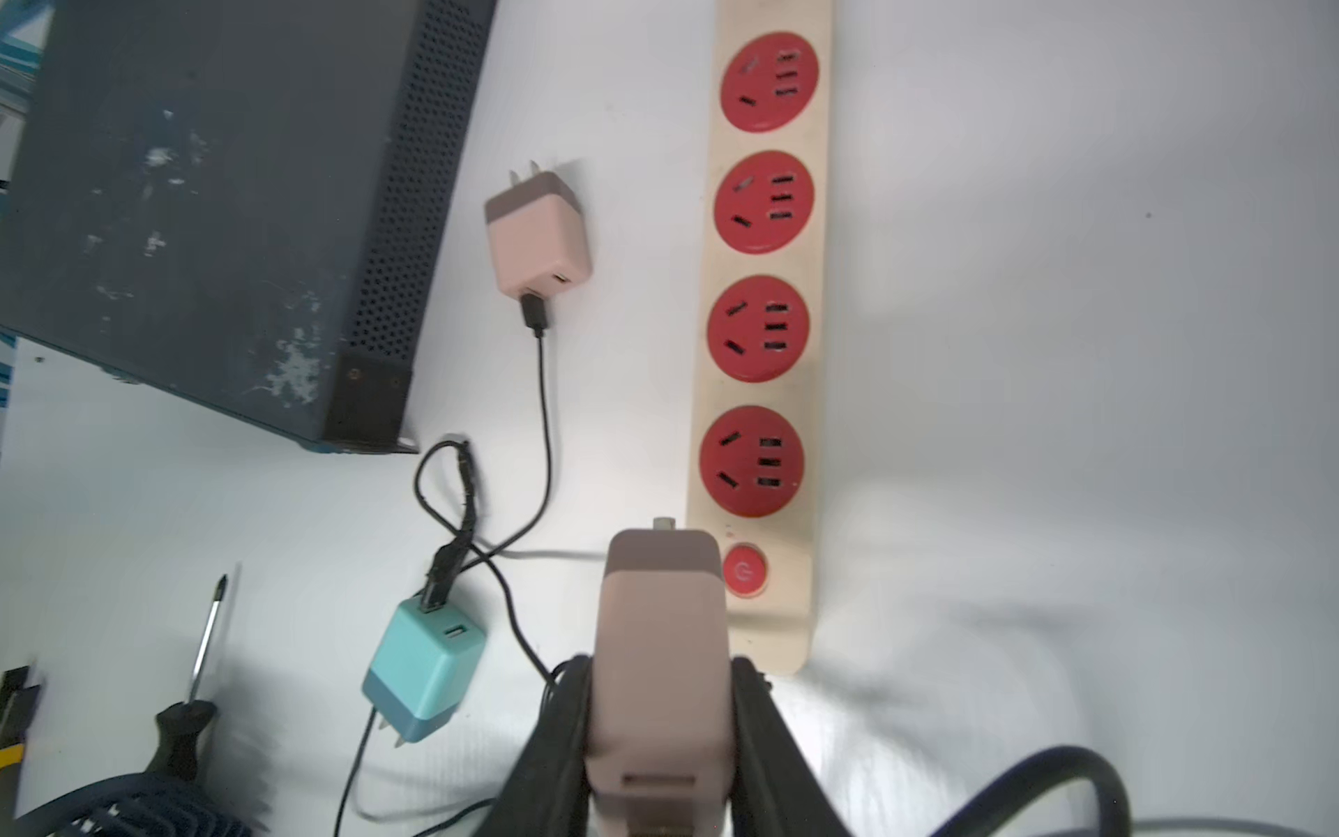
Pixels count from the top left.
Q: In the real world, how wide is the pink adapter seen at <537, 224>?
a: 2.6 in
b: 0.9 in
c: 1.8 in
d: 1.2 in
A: c: 1.8 in
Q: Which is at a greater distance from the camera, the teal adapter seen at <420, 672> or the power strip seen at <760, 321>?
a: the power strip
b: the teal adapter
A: b: the teal adapter
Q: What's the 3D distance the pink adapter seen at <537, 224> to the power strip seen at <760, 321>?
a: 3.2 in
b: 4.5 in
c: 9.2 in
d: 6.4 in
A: b: 4.5 in
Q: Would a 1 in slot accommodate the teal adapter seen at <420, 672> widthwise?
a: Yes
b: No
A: b: No
